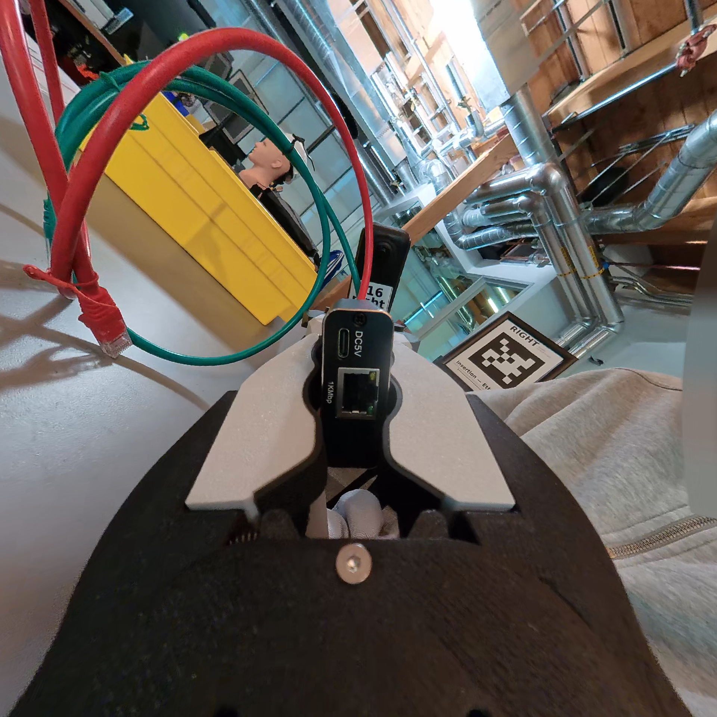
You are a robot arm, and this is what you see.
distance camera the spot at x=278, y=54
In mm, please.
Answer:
The depth is 123 mm.
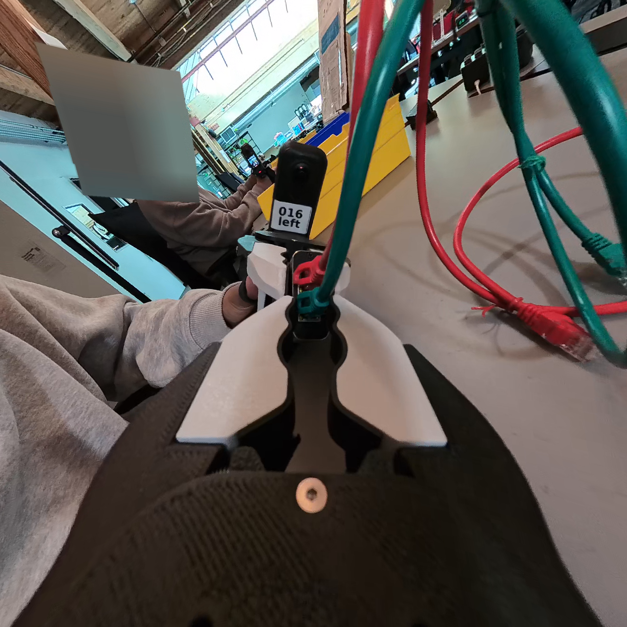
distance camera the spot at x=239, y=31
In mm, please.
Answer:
The depth is 4876 mm.
